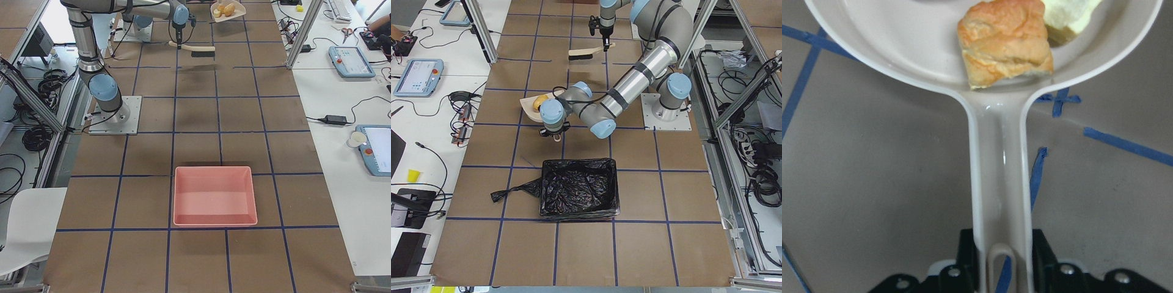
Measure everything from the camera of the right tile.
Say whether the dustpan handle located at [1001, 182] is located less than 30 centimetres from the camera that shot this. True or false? True.
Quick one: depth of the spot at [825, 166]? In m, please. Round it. Around 0.26 metres.
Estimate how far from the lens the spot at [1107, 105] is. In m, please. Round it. Around 0.28 metres.
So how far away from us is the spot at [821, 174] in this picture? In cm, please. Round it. Around 25 centimetres.
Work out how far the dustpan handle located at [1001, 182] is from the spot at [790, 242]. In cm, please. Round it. Around 21 centimetres.
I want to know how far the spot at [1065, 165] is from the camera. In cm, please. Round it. Around 27 centimetres.
